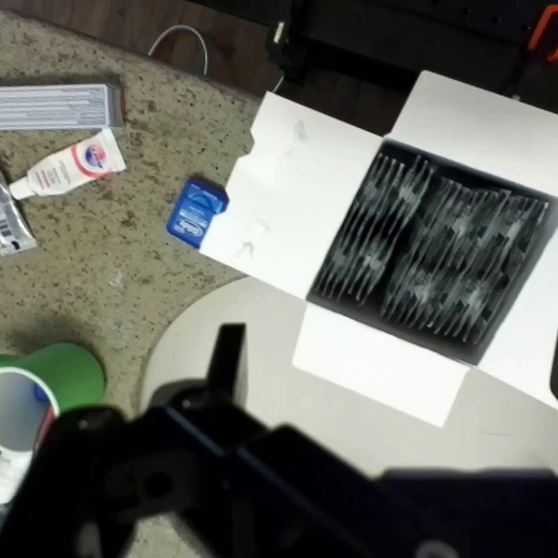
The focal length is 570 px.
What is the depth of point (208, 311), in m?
0.498
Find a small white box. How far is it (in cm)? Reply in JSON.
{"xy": [29, 107], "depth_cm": 45.9}
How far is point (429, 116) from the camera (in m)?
0.291
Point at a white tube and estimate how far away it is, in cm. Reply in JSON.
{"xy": [88, 160], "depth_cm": 48.0}
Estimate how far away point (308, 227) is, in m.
0.307
